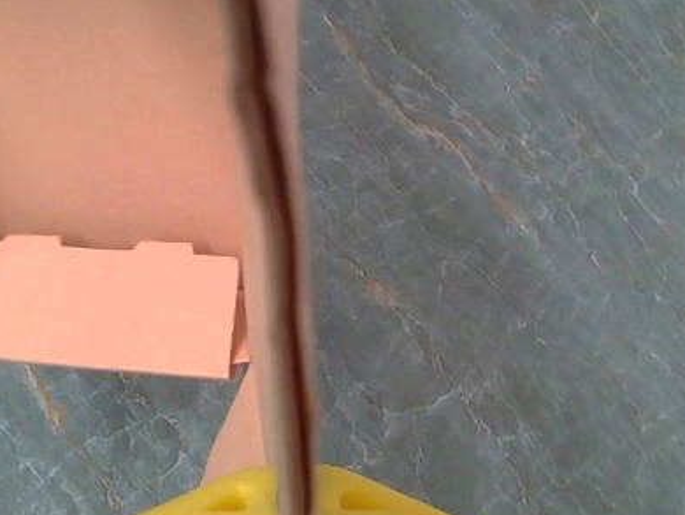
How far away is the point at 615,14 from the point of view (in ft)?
1.70

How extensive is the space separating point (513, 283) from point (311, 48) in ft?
0.60

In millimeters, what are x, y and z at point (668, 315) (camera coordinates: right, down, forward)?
(192, 34, 417)

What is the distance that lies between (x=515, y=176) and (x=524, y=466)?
0.561 ft

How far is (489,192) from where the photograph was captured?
41.2 centimetres

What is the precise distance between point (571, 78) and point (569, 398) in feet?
0.73

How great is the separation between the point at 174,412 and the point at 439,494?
13.1cm

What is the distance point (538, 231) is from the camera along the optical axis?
412mm

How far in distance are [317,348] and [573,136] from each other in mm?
234

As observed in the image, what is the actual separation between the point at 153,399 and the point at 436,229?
180 mm

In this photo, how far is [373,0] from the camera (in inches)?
17.59

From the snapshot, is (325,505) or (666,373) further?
(666,373)

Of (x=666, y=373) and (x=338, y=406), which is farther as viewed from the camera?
(x=666, y=373)

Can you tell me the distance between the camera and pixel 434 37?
450 millimetres

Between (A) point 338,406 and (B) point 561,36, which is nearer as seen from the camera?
(A) point 338,406

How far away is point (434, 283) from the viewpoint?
1.230 feet

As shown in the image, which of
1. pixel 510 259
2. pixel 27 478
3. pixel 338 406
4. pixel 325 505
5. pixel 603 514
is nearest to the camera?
pixel 325 505

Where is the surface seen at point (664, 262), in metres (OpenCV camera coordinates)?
(0.197, 0.003, 0.433)

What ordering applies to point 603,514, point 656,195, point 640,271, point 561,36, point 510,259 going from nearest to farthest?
point 603,514
point 510,259
point 640,271
point 656,195
point 561,36

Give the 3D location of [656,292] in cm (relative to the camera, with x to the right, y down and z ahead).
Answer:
(18.6, 2.1, 42.1)

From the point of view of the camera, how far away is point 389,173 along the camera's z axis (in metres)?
0.40

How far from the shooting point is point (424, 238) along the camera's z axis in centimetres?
38.5

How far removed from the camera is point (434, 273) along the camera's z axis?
0.38 meters
